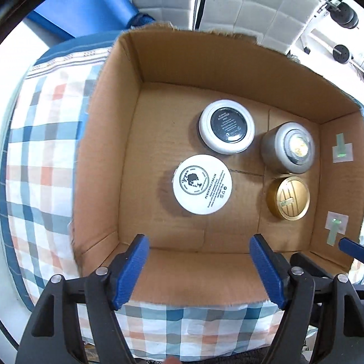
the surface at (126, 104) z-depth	189 mm
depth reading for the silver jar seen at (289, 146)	175 mm
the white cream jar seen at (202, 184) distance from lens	188 mm
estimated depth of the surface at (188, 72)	195 mm
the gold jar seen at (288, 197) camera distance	201 mm
